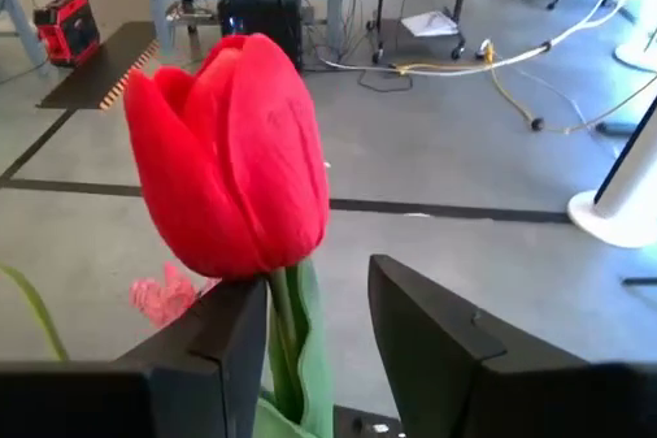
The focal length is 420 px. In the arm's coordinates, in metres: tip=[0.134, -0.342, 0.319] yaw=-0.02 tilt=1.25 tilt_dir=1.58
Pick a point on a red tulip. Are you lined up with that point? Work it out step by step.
Red tulip: pixel (229, 159)
Spot straight below the gripper: (314, 279)
Error right in the picture ≈ -0.017 m
Error up in the picture ≈ -0.002 m
Picture right, in the arm's axes = (cos(yaw), sin(yaw)) = (cos(-0.02), sin(-0.02)) = (1.000, -0.020)
Picture up, in the arm's axes = (-sin(yaw), cos(yaw)) = (0.020, 1.000)
Move = error right × picture right + error up × picture up = -0.017 × (1.000, -0.020) + (-0.002) × (0.020, 1.000) = (-0.017, -0.002) m
Goal = tip + move = (0.134, -0.342) + (-0.017, -0.002) = (0.117, -0.344) m
Distance to move = √((-0.017)² + (-0.002)²) = 0.017 m
Lined up (within 0.02 m)? 0.017 < 0.02, so yes
